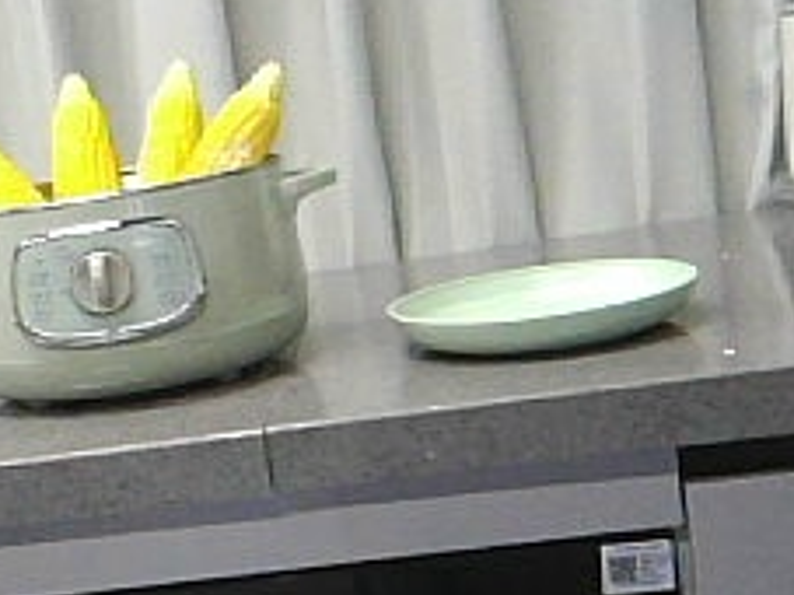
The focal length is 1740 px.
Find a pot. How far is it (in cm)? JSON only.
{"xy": [141, 288], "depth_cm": 107.8}
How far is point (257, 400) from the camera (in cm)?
108.2
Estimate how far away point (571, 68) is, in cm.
156.2
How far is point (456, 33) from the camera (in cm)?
155.0
